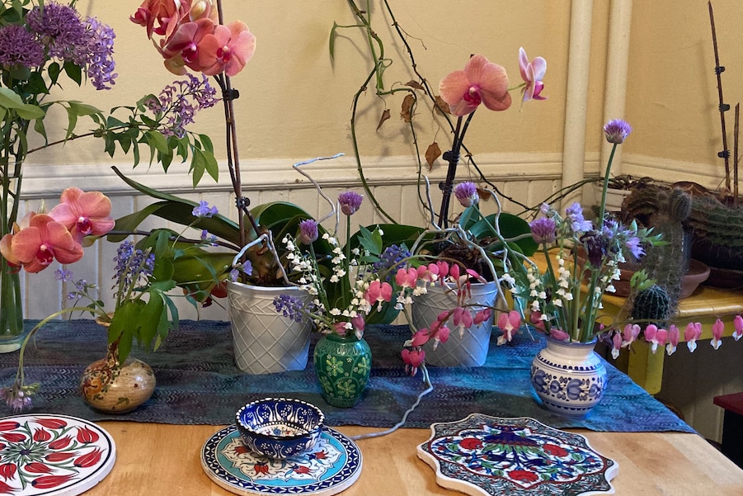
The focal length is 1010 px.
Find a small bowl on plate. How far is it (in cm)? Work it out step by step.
Position in the image: (279, 426)
Endpoints: (237, 425), (322, 428)
Size in the image = √((322 - 237)² + (428 - 425)²) = 85 px
Physical size ≈ 9.0 cm
Depth = focal length · physical size / size in the image = 1010 · 9.0 / 85 = 106.9 cm
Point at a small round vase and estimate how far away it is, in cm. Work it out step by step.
Position in the image: (569, 378)
Endpoints: (554, 340), (582, 415)
Size in the image = √((582 - 554)² + (415 - 340)²) = 80 px
Physical size ≈ 9.3 cm
Depth = focal length · physical size / size in the image = 1010 · 9.3 / 80 = 117.4 cm
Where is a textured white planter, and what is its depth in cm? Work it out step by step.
Position in the image: (265, 330)
Endpoints: (239, 282), (289, 370)
Size in the image = √((289 - 239)² + (370 - 282)²) = 101 px
Physical size ≈ 12.7 cm
Depth = focal length · physical size / size in the image = 1010 · 12.7 / 101 = 127.0 cm
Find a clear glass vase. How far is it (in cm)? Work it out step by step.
Position in the image: (0, 269)
Endpoints: (0, 177), (2, 351)
Size in the image = √((2 - 0)² + (351 - 177)²) = 174 px
Physical size ≈ 22.6 cm
Depth = focal length · physical size / size in the image = 1010 · 22.6 / 174 = 131.2 cm
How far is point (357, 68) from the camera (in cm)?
176.8
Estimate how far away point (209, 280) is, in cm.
131.3
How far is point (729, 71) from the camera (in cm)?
170.6
